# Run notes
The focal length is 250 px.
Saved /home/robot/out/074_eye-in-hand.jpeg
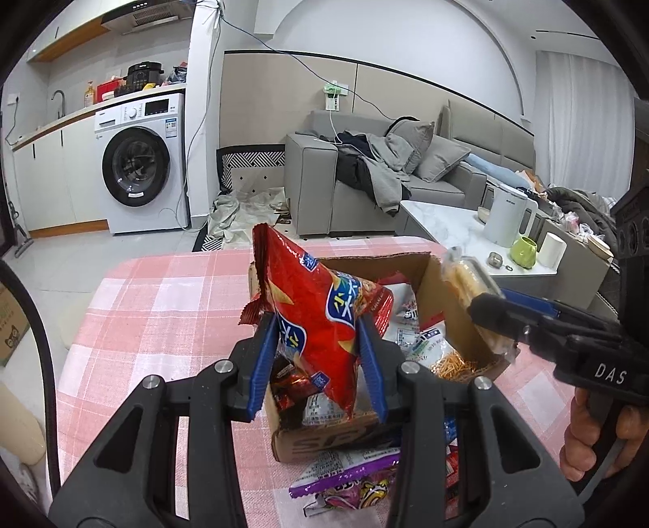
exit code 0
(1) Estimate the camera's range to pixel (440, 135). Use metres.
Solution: 2.73 meters
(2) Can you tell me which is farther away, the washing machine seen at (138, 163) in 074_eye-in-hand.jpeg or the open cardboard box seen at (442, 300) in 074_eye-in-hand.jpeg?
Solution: the washing machine
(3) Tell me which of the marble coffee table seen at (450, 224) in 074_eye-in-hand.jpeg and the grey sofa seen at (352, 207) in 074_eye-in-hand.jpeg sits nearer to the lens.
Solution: the marble coffee table
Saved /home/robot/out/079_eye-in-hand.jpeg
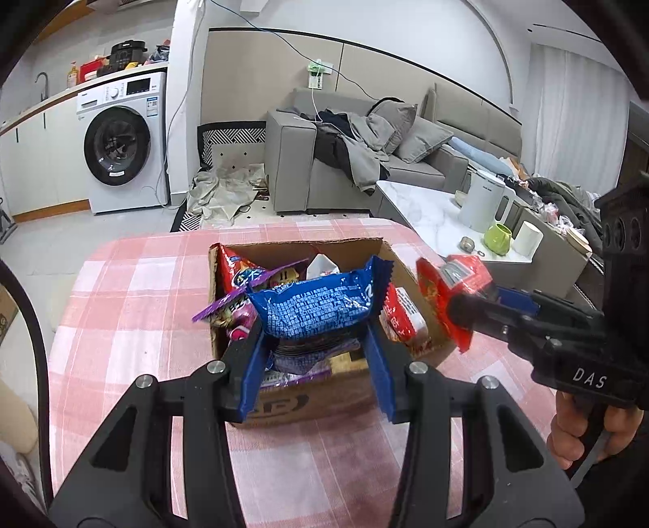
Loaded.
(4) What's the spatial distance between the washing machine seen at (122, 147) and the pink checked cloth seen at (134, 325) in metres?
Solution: 2.06 meters
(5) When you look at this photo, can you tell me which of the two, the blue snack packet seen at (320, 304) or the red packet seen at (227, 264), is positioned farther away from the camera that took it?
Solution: the red packet
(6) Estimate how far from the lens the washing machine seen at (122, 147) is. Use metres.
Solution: 1.49 meters
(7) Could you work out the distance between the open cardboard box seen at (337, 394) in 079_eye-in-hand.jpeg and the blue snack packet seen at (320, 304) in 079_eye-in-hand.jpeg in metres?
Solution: 0.18 meters
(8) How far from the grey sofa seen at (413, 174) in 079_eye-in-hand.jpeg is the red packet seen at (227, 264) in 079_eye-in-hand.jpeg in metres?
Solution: 2.18 meters
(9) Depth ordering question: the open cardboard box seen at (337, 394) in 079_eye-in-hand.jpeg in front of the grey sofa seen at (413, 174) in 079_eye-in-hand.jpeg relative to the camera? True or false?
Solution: true
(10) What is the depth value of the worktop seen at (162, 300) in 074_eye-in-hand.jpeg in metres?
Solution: 0.40 meters
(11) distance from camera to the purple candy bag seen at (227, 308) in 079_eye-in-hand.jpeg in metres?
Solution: 0.22 meters
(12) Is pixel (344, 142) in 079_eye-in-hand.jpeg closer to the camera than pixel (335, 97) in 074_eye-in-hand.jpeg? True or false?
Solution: true
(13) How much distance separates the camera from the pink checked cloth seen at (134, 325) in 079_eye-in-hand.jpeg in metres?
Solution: 0.34 meters
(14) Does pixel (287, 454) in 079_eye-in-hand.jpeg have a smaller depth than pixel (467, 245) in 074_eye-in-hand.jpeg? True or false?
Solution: true
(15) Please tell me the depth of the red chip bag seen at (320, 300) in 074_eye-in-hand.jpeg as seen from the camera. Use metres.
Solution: 0.11 meters
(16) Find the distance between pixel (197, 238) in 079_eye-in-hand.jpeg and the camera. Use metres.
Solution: 0.56 meters
